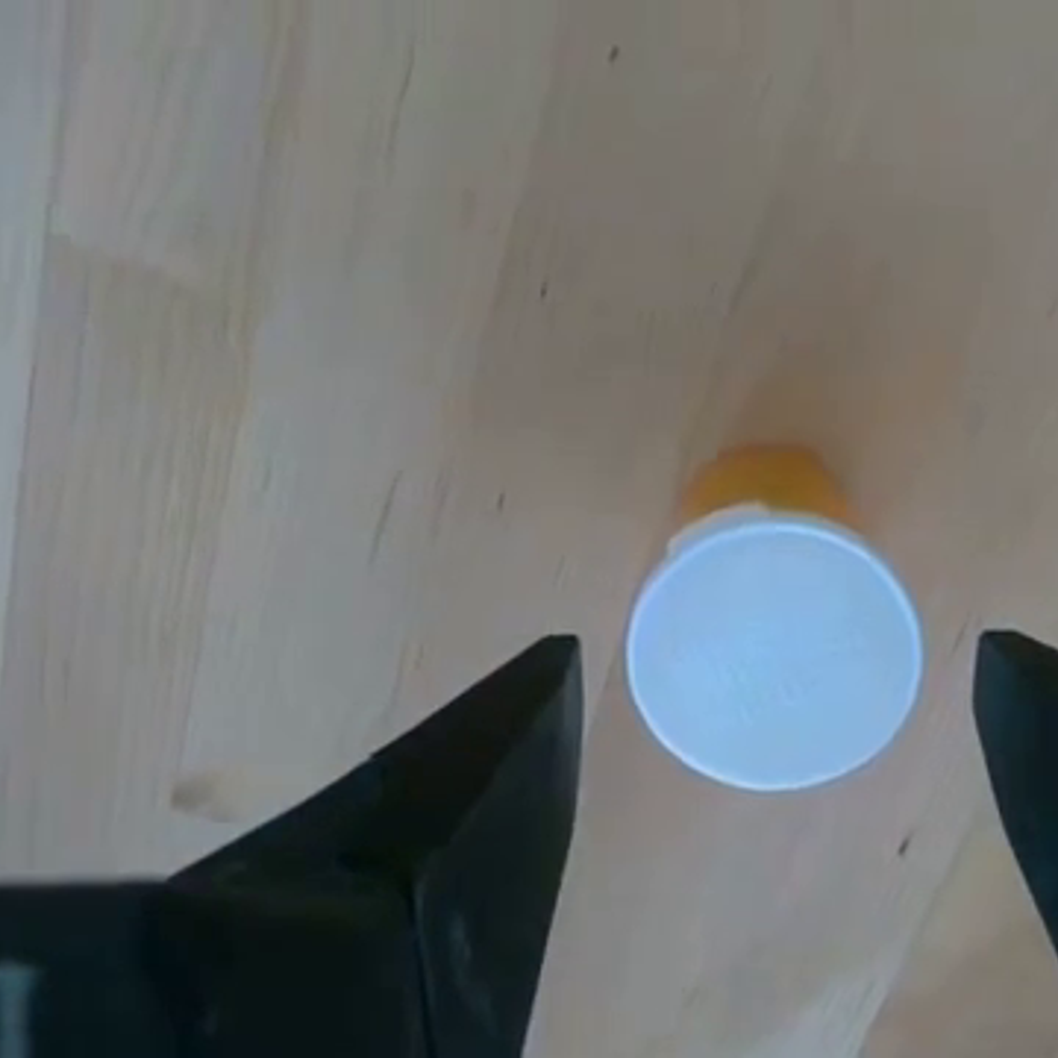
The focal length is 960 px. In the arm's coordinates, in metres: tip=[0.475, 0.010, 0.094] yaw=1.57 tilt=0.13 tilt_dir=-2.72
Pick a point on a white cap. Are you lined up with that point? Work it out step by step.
White cap: pixel (777, 636)
Going straight down, the gripper lands at: (757, 595)
Error right in the picture ~ 0.003 m
Error up in the picture ~ -0.006 m
Picture right, in the arm's axes = (cos(yaw), sin(yaw)) = (cos(1.57), sin(1.57)) = (0.001, 1.000)
Picture up, in the arm's axes = (-sin(yaw), cos(yaw)) = (-1.000, 0.001)
Move = error right * picture right + error up * picture up = 0.003 * (0.001, 1.000) + (-0.006) * (-1.000, 0.001) = (0.006, 0.003) m
New position = tip + move = (0.475, 0.010) + (0.006, 0.003) = (0.481, 0.013) m
Distance to move = sqrt(0.006**2 + 0.003**2) = 0.007 m
Lined up (within 0.02 m)? 0.007 < 0.02, so yes
